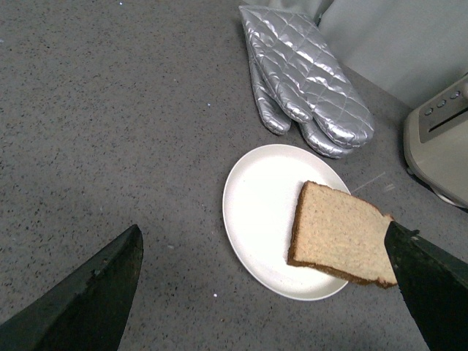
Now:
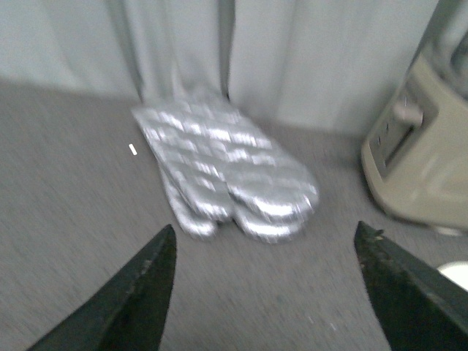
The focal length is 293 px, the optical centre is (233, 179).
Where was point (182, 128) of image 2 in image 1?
[278, 36]
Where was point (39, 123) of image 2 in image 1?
out of view
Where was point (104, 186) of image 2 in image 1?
[203, 61]
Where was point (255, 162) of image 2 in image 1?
[330, 88]
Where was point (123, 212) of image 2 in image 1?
[216, 88]
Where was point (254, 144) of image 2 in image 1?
[332, 73]
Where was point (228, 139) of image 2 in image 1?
[311, 60]
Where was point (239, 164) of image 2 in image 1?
[317, 84]
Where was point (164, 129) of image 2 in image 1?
[263, 30]
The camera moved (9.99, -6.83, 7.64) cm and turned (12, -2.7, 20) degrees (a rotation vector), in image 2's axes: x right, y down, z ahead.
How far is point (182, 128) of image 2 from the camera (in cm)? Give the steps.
Same point in image 1: (278, 36)
Lens distortion: small
With the camera's turn undone = (278, 36) rotated by (-12, 2.7, -20) degrees = (250, 96)
Shift in x = 250 - 182 = 68 px
Pixels from centre = 250 - 233 = 17 px
Depth = (focal length * move right - pixels from centre * move ahead) / shift = (293 * 9.99 - 17 * 7.64) / 68 = (2927.07 - 129.88) / 68 = 2797.19 / 68 = 41.1 cm
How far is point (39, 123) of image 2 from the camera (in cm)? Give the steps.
Same point in image 1: out of view, so can't triangulate
Depth by eye ≈ 42.8 cm
